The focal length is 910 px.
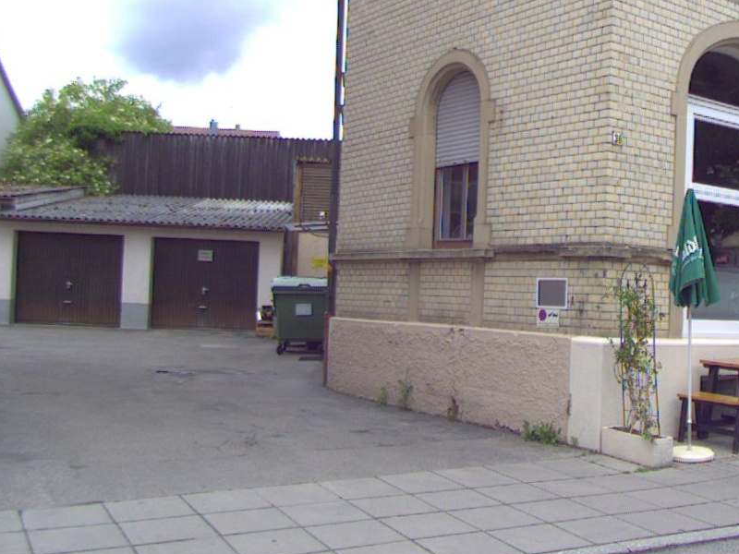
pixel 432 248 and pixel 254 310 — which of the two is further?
pixel 254 310

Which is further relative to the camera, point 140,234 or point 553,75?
point 140,234

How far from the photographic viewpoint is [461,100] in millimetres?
10508

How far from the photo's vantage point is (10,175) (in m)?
27.7

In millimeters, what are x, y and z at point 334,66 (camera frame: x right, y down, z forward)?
(-449, -2834, 12813)

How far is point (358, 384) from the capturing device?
11.7 m

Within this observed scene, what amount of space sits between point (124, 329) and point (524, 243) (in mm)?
13359

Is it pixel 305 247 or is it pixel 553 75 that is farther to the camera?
pixel 305 247

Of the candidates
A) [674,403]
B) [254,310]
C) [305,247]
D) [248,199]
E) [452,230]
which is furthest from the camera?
[248,199]

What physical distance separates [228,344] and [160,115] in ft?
50.5

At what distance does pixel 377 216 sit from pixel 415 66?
1851mm

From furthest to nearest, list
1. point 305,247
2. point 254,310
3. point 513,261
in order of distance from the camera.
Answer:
point 305,247 > point 254,310 > point 513,261

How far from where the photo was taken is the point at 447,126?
10.7m

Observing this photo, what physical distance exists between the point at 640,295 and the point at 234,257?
1580cm

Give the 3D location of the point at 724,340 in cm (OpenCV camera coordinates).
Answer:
(376, 64, 929)

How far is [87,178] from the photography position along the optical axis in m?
28.3

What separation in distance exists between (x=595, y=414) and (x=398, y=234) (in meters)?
3.78

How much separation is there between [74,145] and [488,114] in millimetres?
21087

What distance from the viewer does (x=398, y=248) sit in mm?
10974

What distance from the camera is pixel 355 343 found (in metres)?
11.7

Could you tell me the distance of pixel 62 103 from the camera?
98.1ft

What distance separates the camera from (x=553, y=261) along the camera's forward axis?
8.88m

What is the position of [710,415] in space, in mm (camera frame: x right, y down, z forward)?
(3451, 1343, 8888)
